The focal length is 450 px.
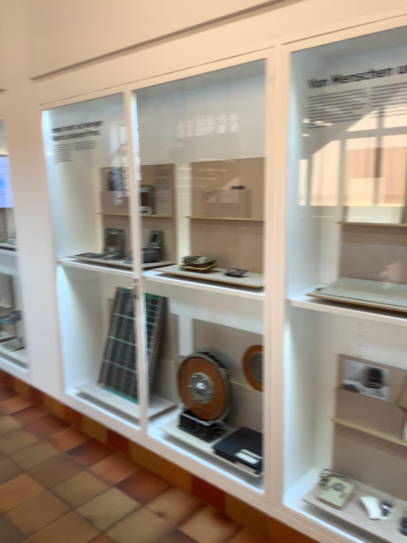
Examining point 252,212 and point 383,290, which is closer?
point 383,290

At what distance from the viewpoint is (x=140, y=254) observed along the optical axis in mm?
2840

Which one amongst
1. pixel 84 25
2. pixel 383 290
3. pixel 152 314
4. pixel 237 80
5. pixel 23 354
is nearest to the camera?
pixel 383 290

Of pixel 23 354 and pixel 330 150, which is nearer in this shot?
pixel 330 150

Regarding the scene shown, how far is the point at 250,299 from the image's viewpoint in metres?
2.15

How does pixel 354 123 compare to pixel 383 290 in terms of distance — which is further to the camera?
pixel 354 123

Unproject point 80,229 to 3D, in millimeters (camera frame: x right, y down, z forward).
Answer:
(-884, -264, 3258)

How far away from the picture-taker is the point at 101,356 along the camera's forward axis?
3205mm

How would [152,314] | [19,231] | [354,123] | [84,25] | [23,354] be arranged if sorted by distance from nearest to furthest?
1. [354,123]
2. [84,25]
3. [152,314]
4. [19,231]
5. [23,354]

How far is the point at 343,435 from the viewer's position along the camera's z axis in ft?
7.07

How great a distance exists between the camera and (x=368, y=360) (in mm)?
2043

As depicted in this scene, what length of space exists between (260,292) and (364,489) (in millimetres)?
1041

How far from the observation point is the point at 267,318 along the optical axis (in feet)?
6.22

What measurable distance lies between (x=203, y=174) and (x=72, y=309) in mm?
1486

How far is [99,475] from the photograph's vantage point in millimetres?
2578

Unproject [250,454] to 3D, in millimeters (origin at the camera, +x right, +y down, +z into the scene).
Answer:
(241, 954, 2281)

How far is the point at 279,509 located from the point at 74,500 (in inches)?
42.9

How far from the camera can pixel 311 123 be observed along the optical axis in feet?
6.72

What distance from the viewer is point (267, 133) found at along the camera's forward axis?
5.85ft

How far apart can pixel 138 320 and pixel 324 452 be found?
1.16 m

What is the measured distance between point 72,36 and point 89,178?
3.16ft

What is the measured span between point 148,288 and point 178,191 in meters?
0.60

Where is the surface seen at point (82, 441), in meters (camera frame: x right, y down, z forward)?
(-0.78, 1.14, 2.93)
